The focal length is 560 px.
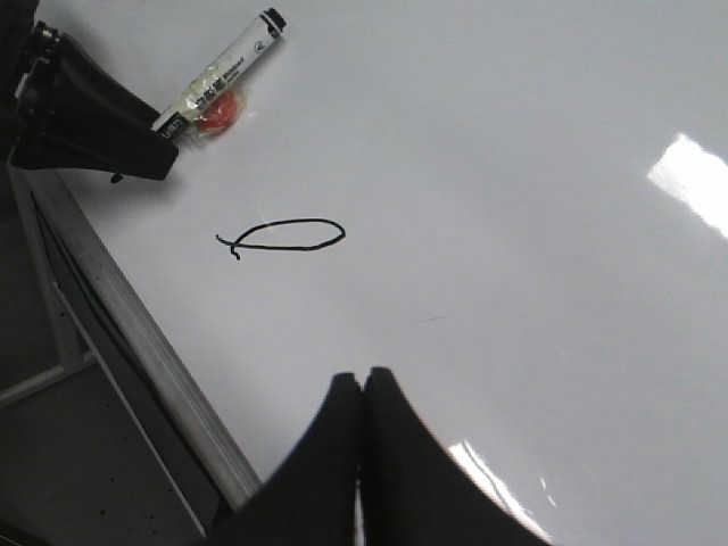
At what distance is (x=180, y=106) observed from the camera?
12.63 inches

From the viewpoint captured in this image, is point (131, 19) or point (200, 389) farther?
point (131, 19)

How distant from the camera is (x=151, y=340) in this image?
0.327 metres

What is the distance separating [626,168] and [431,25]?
13.1 centimetres

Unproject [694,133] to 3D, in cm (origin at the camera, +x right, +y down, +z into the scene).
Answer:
(15.1, -5.9, 26.1)

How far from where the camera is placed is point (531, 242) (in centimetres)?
27.6

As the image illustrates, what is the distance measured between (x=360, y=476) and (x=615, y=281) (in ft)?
0.675

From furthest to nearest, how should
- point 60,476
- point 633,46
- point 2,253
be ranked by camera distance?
1. point 2,253
2. point 60,476
3. point 633,46

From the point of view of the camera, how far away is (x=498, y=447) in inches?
10.53

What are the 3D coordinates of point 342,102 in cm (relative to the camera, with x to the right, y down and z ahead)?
(-1.5, -9.1, 32.0)

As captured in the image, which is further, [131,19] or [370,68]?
[131,19]

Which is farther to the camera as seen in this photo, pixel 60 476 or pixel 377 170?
pixel 60 476

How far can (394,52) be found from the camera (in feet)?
1.036

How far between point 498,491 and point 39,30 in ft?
1.012

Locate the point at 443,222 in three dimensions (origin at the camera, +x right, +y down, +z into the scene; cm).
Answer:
(3.9, -2.0, 29.1)

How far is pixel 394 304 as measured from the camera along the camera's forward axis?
0.960ft

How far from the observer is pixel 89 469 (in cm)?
107.1

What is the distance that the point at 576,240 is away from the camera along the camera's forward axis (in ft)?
0.885

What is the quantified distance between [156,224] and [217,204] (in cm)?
4.3

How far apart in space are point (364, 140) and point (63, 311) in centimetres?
79.1

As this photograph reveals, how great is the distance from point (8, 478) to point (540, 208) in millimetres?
1134

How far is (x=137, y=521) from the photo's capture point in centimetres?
104.6

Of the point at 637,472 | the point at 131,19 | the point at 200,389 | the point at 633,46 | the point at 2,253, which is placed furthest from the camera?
the point at 2,253
